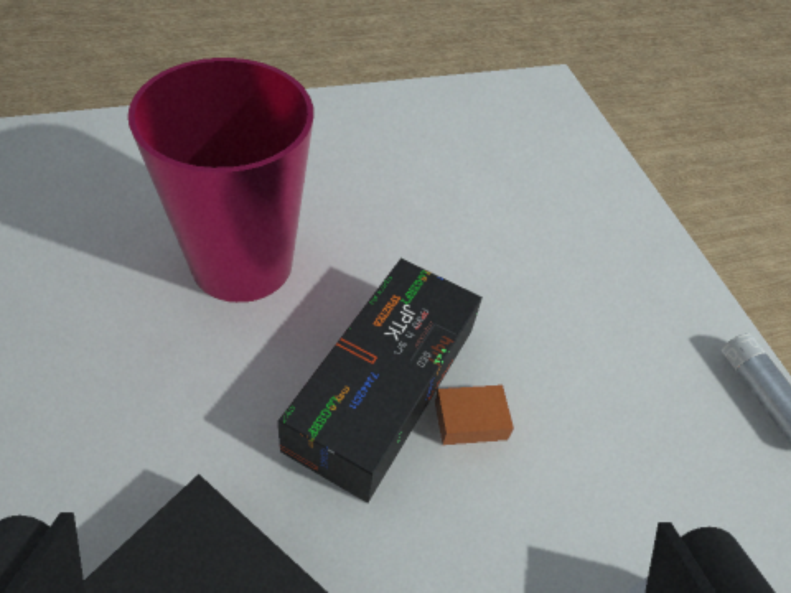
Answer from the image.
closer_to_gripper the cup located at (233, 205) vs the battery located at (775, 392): the cup
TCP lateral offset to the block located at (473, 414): right: 48 millimetres
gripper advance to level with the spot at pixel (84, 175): 361 millimetres
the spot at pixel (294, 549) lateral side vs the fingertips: left
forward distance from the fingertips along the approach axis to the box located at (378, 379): 214 millimetres
